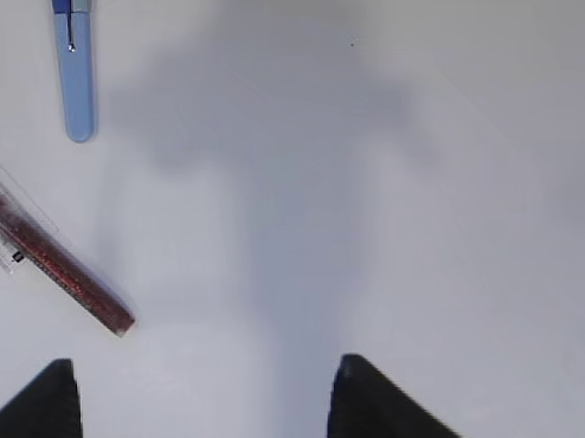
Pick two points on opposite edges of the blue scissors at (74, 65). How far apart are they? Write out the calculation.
Physical span: about 1.9 cm
Endpoints: (58, 66), (93, 65)
Span in pixels = sqrt((93 - 58)^2 + (66 - 65)^2) = 35 px
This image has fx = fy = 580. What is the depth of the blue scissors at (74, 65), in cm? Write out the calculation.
Distance = focal length * physical span / span in pixels = 580 * 1.9 / 35 = 31.5 cm
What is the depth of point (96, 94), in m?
0.325
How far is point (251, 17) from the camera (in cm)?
32.1
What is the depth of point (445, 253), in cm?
33.1
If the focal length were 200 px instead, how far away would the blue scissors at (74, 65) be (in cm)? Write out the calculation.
Distance = focal length * physical span / span in pixels = 200 * 1.9 / 35 = 10.9 cm
